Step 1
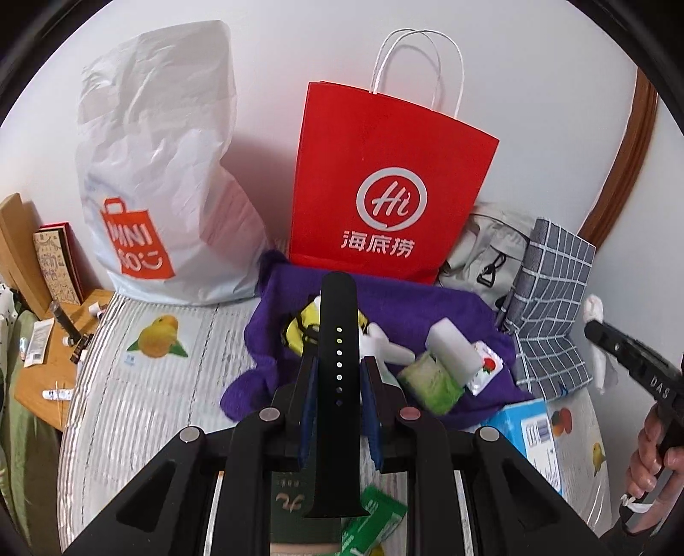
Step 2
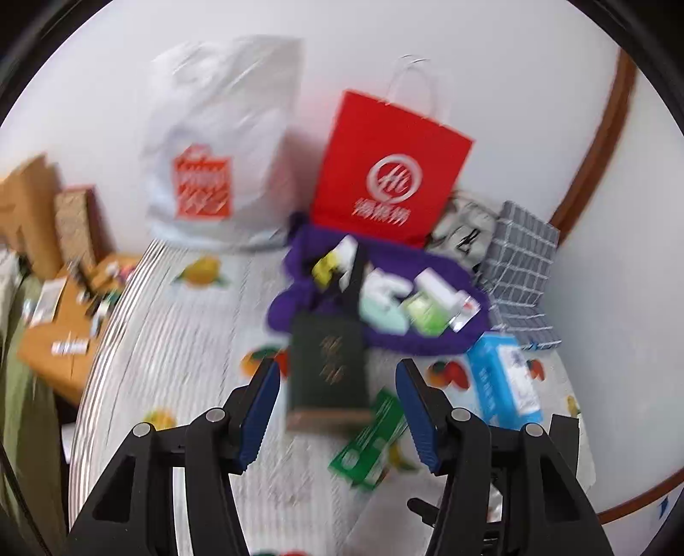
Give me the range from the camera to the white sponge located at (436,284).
That's 40 cm.
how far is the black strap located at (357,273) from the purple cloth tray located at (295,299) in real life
Around 10 cm, point to point.
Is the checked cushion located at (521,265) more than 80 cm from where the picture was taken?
No
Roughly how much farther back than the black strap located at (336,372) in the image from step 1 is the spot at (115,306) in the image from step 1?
I'd say 16 cm.
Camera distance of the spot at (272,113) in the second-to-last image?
About 29 cm from the camera.
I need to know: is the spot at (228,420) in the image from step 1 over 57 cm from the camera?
No
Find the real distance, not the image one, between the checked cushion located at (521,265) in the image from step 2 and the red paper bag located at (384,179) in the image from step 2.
Estimated: 36 cm.
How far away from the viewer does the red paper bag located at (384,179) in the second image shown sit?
The red paper bag located at (384,179) in the second image shown sits about 39 cm away.
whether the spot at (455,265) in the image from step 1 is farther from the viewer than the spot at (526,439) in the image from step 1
Yes
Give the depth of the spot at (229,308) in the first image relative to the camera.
It's 33 cm away.
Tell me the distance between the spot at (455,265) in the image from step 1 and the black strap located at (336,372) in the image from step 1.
Around 34 cm.
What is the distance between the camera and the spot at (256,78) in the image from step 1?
It's 25 cm away.
